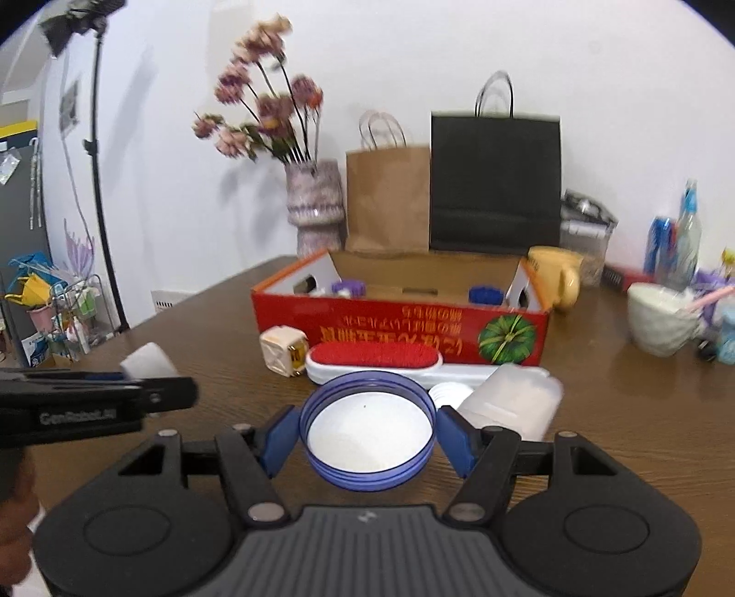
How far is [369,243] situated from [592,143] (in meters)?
0.555

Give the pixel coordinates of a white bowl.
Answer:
[662, 321]

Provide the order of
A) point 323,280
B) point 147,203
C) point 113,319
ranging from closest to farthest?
point 323,280 < point 147,203 < point 113,319

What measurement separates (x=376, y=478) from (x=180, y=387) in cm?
10.2

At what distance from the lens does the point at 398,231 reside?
697mm

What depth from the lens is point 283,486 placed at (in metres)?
0.217

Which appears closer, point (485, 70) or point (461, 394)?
point (461, 394)

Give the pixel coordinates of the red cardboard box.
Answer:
[404, 323]

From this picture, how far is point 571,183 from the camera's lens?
0.584 metres

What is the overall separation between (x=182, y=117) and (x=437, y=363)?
1.151m

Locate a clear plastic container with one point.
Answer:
(510,398)

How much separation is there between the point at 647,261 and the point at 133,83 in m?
1.811

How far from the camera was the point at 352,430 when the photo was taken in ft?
0.476

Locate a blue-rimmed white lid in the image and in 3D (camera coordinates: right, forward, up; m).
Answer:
[368,429], at (0.000, 0.145, -0.043)

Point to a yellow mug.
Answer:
(554, 277)

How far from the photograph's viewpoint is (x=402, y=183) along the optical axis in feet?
2.179

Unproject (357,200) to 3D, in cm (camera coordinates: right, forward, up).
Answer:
(-2.7, 73.5, 29.5)

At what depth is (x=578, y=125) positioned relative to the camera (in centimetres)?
51.9

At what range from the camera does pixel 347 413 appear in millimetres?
152

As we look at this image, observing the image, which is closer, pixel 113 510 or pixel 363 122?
pixel 113 510

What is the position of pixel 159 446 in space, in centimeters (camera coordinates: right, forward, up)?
(-5.6, 7.6, -3.1)

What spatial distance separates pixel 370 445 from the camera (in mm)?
138
